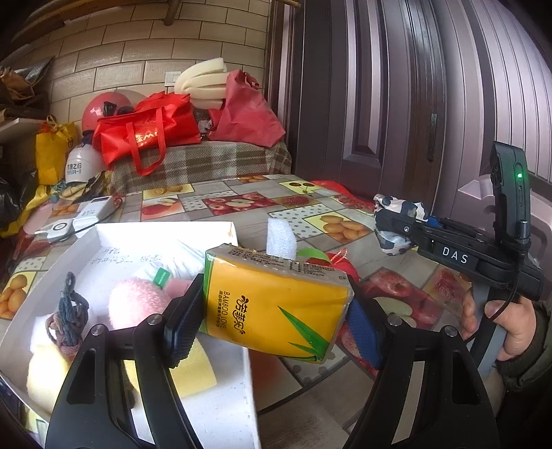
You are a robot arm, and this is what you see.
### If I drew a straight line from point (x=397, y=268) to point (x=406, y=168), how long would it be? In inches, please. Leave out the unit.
15.9

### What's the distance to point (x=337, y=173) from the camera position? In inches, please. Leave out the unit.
37.9

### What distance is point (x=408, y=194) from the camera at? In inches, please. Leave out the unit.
21.7

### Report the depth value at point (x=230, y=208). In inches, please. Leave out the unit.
18.7

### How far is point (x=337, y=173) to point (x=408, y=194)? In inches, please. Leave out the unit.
17.8

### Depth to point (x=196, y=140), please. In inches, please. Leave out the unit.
29.3

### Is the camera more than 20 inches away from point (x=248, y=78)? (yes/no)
Yes

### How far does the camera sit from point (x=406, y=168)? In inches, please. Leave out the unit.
21.1

